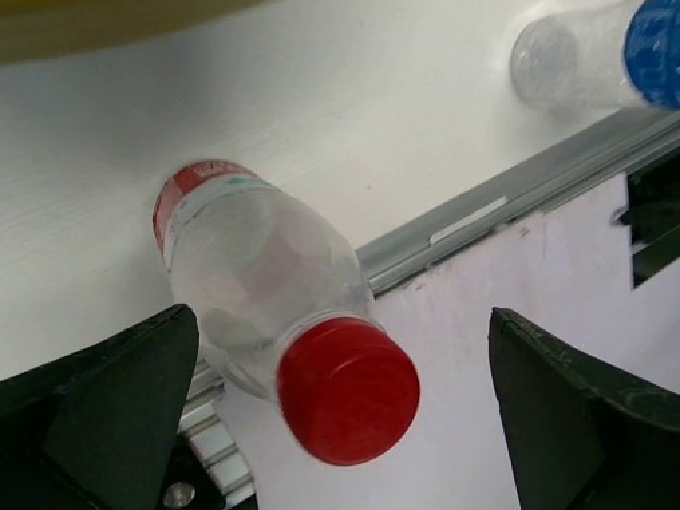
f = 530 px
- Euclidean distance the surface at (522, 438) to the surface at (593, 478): 3.7 centimetres
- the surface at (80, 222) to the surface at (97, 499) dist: 22.6 centimetres
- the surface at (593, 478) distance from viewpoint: 7.9 centimetres
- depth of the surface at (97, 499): 9.6 centimetres
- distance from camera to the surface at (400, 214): 36.8 centimetres
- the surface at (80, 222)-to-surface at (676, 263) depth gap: 21.5 centimetres
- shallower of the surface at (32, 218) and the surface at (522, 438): the surface at (522, 438)
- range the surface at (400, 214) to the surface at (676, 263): 32.5 centimetres
